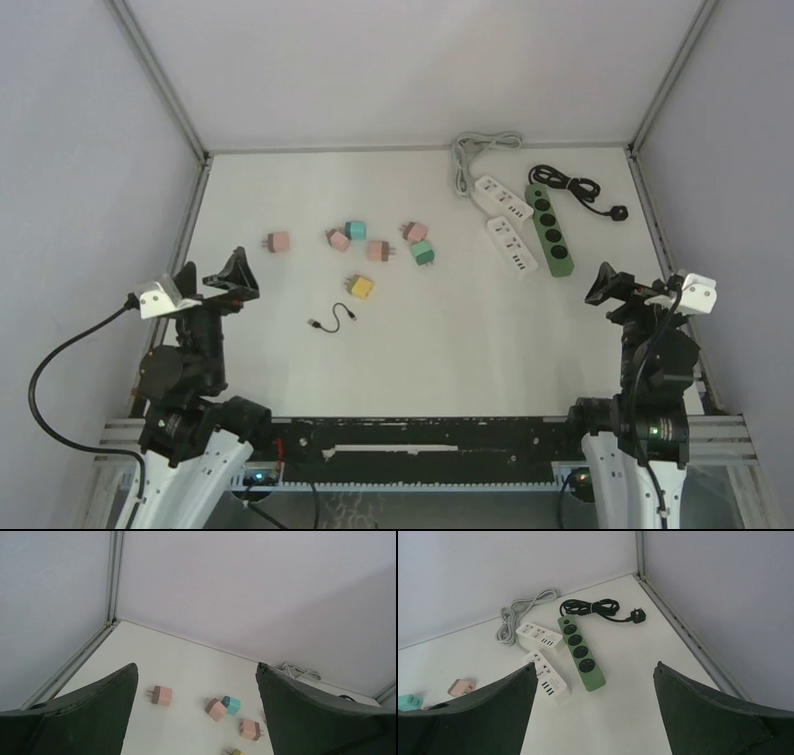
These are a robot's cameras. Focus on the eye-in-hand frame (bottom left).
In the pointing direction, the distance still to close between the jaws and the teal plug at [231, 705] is 5.0 in.
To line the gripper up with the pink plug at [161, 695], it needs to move 3.5 in to the left.
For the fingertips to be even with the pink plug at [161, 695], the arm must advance 5.3 in.
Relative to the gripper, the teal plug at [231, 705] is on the right.
